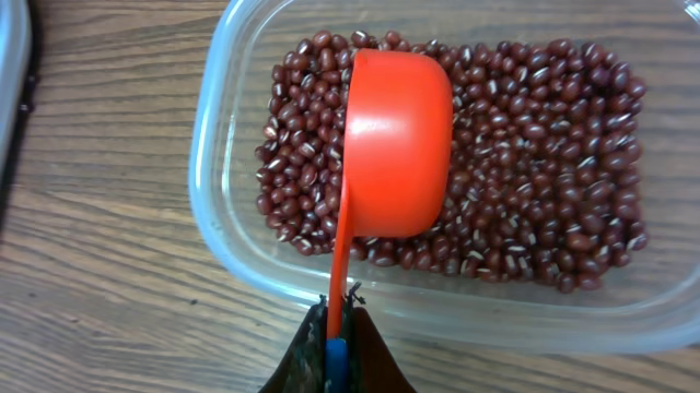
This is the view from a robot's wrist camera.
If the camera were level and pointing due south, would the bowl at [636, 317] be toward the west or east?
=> West
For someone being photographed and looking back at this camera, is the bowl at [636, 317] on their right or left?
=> Left
